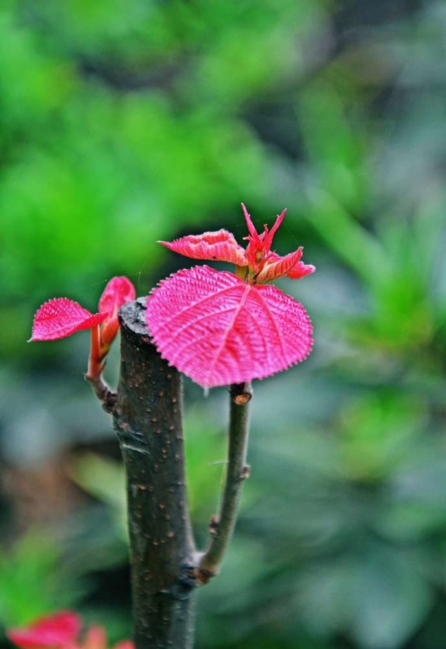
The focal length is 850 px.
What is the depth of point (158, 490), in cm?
31.1
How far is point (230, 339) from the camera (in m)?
0.254
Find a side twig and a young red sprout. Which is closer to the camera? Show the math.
Side twig: pixel (231, 482), depth ≈ 29.5 cm
Young red sprout: pixel (231, 309), depth ≈ 26.2 cm
Depths: 26.2 < 29.5
Closer: young red sprout
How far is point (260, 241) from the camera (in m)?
0.277
